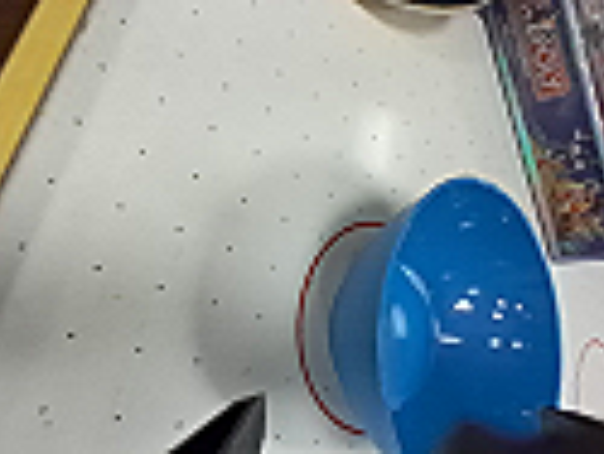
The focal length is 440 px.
**Find the depth of point (36, 137). (in cm)**
Approx. 16.7 cm

**How far back from point (36, 263) is point (195, 326) along the optical axis (cm)?**
Approx. 3.2 cm

**I want to know how far point (567, 171) is from the camera. (in cm)**
Approx. 38.3 cm

**Between point (36, 263) and point (41, 272), what's the distance (cm)?**
Approx. 0.4 cm

**As seen in the photo, which lies farther from the camera: point (41, 272) or point (335, 166)?**
Point (335, 166)

